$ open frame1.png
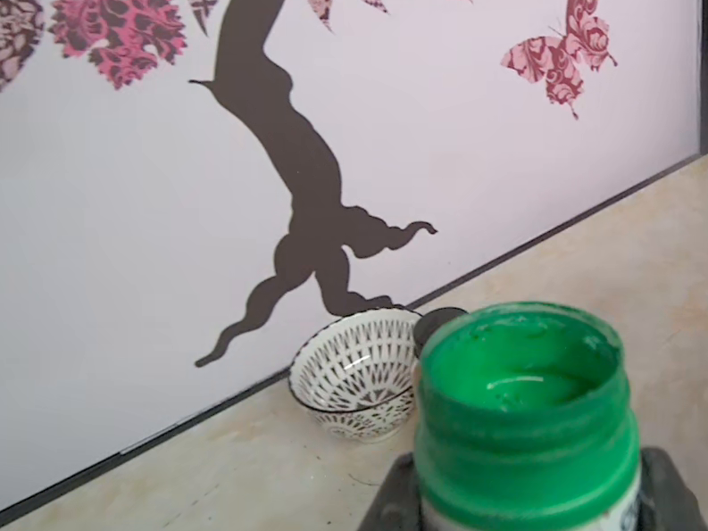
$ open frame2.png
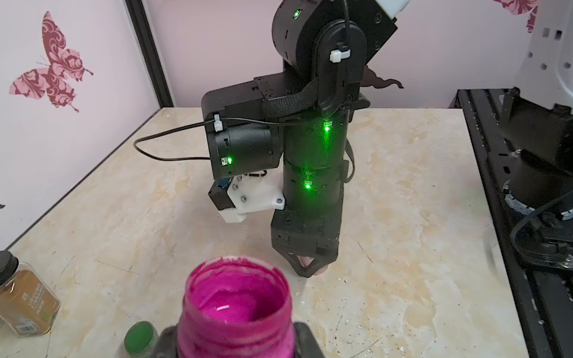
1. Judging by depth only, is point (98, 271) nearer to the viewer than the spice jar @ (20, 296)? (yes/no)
No.
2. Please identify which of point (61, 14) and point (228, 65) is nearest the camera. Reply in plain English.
Comparing point (61, 14) and point (228, 65), the smaller distance from the camera belongs to point (61, 14).
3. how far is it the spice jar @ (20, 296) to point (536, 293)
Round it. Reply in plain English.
The estimated distance from point (536, 293) to the spice jar @ (20, 296) is 56 centimetres.
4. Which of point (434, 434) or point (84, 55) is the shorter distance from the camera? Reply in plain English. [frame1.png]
Of the two, point (434, 434) and point (84, 55), the one nearest the camera is point (434, 434).
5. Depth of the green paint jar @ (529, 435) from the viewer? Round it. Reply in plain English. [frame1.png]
The z-distance from the camera to the green paint jar @ (529, 435) is 7 centimetres.
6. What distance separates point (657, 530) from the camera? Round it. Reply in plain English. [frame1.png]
The z-distance from the camera to point (657, 530) is 8 centimetres.
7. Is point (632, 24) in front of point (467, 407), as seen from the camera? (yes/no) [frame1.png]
No.
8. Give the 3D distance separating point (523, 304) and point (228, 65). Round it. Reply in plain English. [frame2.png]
distance from point (523, 304) to point (228, 65) is roughly 69 centimetres
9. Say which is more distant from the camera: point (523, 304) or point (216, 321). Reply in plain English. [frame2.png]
Given point (523, 304) and point (216, 321), the farther one from the lens is point (523, 304).
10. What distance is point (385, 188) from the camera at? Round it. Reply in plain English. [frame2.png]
The range from the camera to point (385, 188) is 51 centimetres.
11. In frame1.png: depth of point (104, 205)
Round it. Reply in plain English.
The z-distance from the camera to point (104, 205) is 54 centimetres.
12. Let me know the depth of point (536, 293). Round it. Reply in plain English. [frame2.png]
Point (536, 293) is at a depth of 38 centimetres.
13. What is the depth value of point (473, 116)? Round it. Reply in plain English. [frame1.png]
By my estimate, point (473, 116) is 65 centimetres from the camera.
